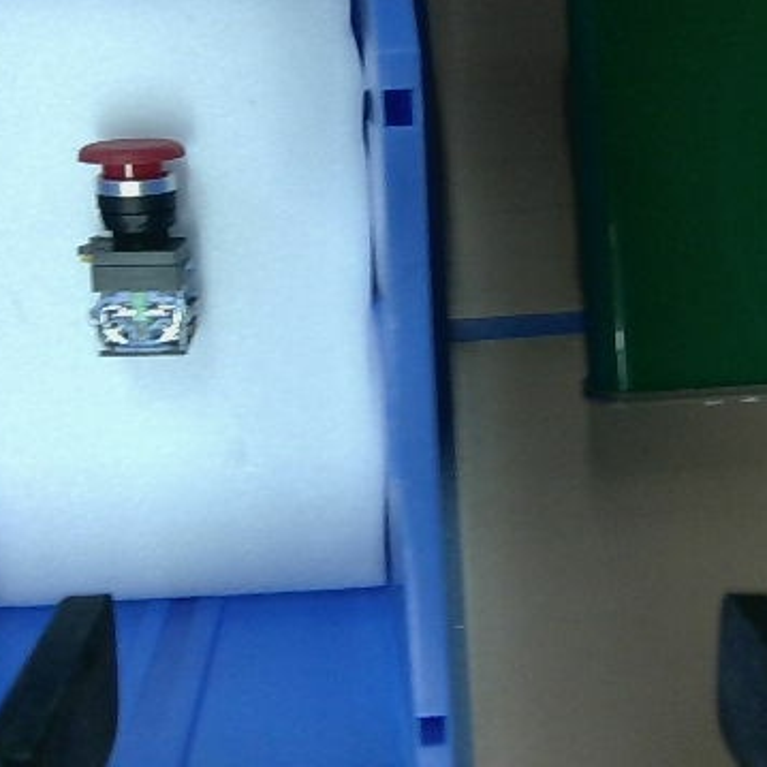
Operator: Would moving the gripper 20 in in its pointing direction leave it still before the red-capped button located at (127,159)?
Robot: No.
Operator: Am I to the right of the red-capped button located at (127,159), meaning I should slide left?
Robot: Yes.
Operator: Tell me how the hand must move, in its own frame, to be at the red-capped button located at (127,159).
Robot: Left 3.7 in, up 2.8 in, forward 8.2 in.
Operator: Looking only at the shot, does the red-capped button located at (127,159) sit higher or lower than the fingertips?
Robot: Higher.
